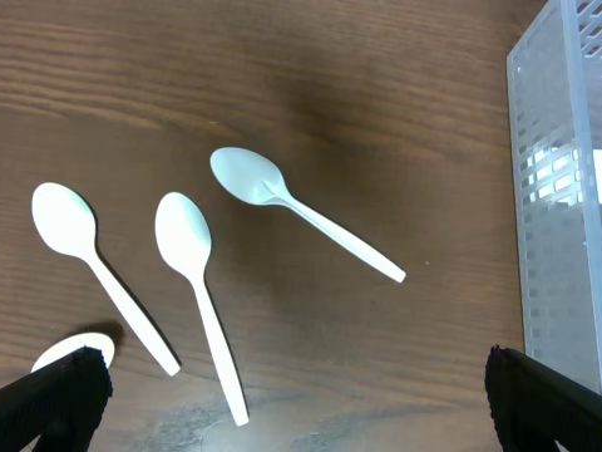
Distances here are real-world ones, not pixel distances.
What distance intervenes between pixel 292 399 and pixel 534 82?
28.3cm

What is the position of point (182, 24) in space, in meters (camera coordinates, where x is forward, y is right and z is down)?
(0.330, -0.097, -0.165)

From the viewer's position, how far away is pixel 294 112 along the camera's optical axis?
12.62 inches

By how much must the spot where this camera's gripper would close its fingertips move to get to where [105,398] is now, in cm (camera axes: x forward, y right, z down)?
(0.2, -4.4, 0.8)

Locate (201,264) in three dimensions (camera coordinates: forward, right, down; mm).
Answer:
(288, -71, 27)

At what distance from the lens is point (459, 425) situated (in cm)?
28.1

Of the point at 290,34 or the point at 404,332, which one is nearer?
the point at 404,332

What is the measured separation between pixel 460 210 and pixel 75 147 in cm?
29.6

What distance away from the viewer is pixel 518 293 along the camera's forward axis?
304 mm

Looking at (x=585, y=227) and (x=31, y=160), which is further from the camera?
(x=31, y=160)

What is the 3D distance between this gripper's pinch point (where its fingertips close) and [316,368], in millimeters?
198

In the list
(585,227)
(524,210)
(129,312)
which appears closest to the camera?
(585,227)

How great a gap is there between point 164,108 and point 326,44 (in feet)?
0.46

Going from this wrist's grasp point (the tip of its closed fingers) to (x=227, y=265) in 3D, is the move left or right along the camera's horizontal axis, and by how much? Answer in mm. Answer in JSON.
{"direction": "left", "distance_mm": 50}

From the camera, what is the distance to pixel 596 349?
0.21m

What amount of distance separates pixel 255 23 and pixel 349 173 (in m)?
0.15

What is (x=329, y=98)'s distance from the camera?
32.6 cm

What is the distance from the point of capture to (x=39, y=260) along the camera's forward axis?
0.28 meters

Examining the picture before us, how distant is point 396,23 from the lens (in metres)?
0.34

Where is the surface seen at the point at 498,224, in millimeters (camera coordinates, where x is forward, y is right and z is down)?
(314, 151, -1)

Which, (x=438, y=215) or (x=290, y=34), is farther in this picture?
(x=290, y=34)

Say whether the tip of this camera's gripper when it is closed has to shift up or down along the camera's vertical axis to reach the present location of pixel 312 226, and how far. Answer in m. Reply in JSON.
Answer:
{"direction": "up", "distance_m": 0.033}

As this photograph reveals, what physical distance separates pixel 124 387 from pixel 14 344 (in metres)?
0.08

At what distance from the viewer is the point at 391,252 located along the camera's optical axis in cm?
30.3

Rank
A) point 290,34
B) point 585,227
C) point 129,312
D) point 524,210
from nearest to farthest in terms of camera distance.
point 585,227 < point 129,312 < point 524,210 < point 290,34

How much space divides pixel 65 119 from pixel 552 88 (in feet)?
1.14

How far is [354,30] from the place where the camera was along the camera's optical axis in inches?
13.41
